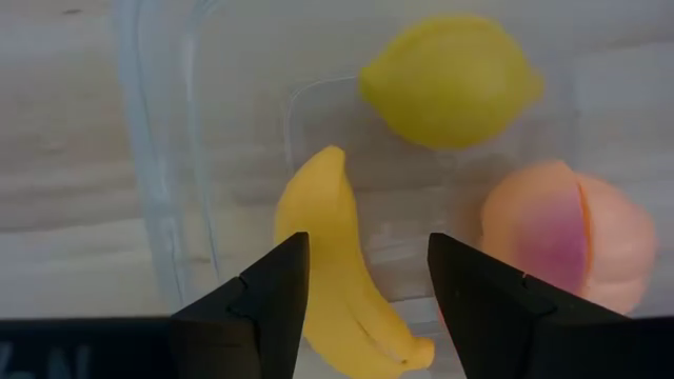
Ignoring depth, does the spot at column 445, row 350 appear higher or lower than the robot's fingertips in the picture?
Lower
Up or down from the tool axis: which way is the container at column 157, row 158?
Up
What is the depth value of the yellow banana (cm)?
Around 11 centimetres
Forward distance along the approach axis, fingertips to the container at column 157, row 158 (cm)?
Around 4 centimetres
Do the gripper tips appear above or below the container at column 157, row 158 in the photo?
Below
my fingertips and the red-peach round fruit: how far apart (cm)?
Around 6 centimetres
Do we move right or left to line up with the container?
Left
